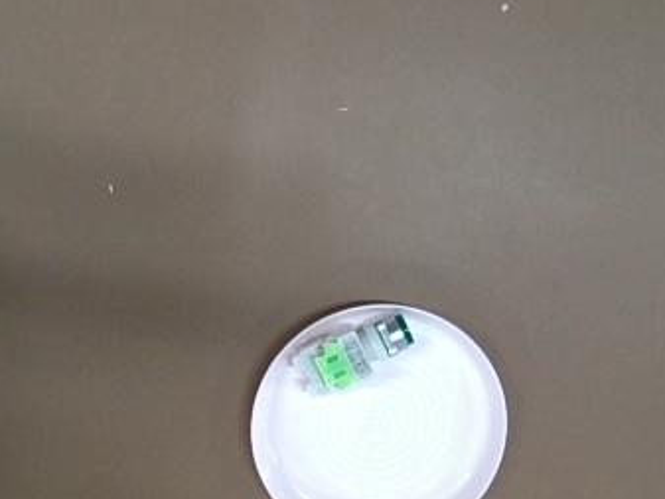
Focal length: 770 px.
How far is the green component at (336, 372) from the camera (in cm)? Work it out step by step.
Real span: about 3.3 cm
Opposite edges: (323, 345), (344, 388)
Span in pixels = sqrt((344 - 323)^2 + (388 - 345)^2) = 48 px
Depth = focal length * real span / span in pixels = 770 * 3.3 / 48 = 52.9 cm
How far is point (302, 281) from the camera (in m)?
0.54
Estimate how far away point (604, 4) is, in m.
0.52
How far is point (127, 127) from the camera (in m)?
0.52
